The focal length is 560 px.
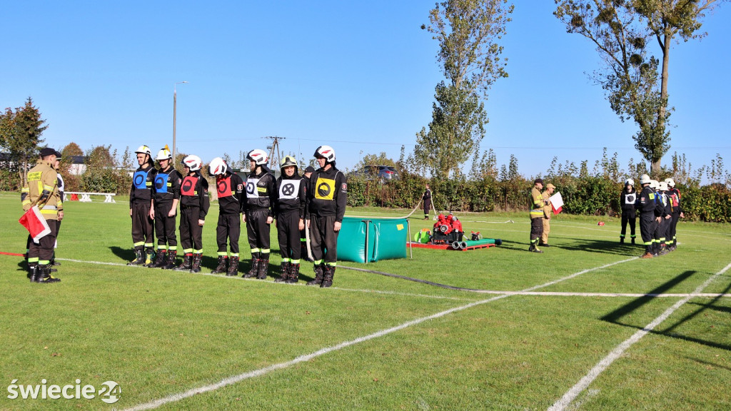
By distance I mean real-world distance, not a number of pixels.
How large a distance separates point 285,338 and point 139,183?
6644 millimetres

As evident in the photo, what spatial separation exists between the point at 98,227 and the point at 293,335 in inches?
645

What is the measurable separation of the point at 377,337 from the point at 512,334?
1.67 meters

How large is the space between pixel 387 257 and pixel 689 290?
251 inches

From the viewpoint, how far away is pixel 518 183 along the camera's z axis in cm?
4091

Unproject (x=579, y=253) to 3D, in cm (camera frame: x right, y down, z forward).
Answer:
(641, 145, 1677)

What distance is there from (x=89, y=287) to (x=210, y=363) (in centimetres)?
472

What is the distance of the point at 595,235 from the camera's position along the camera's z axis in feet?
80.2

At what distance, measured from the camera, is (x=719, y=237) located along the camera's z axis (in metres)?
25.6

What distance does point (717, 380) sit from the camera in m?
5.24

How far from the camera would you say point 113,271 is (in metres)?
10.8

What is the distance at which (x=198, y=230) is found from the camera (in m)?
11.0

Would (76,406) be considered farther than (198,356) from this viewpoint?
No

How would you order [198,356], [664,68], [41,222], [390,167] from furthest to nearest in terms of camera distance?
1. [390,167]
2. [664,68]
3. [41,222]
4. [198,356]

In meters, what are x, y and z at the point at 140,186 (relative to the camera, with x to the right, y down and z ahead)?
(-4.65, -0.39, 11.53)

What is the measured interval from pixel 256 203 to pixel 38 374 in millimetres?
5666

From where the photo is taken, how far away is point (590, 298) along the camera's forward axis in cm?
930

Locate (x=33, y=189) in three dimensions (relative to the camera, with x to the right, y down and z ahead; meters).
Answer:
(-5.61, -0.27, 9.44)

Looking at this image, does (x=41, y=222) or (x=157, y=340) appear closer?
(x=157, y=340)

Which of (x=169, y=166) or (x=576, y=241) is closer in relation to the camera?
(x=169, y=166)

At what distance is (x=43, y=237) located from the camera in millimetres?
9406

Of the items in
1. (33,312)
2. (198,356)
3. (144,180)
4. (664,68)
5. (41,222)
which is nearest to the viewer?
(198,356)

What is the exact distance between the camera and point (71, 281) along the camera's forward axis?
9594mm
